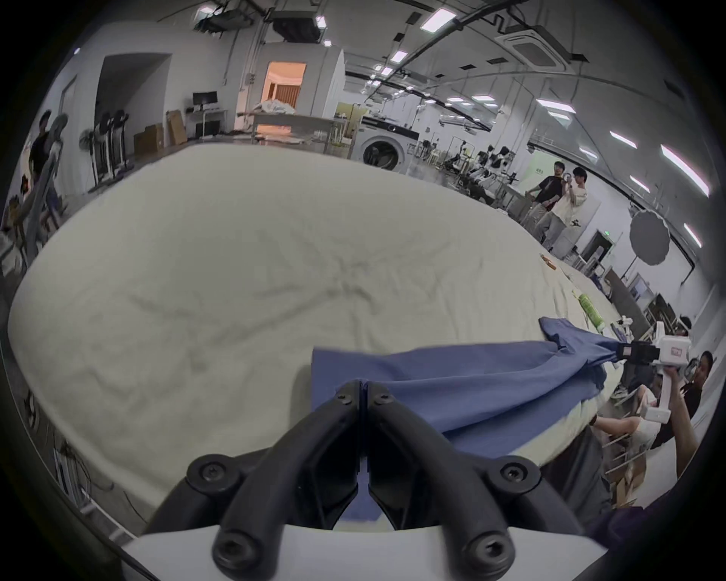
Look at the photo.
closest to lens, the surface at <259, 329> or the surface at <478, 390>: The surface at <478, 390>.
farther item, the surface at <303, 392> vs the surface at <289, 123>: The surface at <289, 123>.
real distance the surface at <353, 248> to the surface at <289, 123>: 1931 mm.
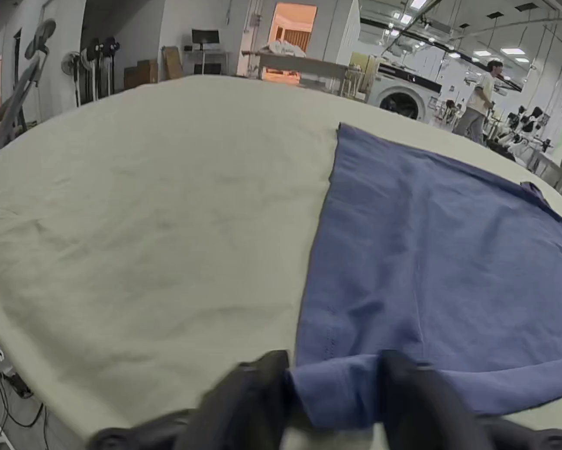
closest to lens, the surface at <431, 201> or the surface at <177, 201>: The surface at <177, 201>.
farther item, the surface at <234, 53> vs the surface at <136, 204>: The surface at <234, 53>.
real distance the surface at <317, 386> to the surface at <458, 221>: 265 mm.
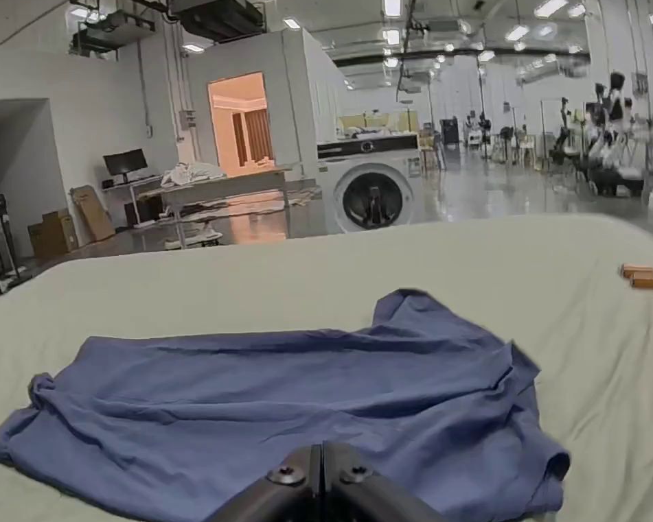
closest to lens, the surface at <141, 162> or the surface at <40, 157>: The surface at <40, 157>.
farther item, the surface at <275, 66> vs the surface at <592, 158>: The surface at <275, 66>.
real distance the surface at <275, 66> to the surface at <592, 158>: 5519 mm.
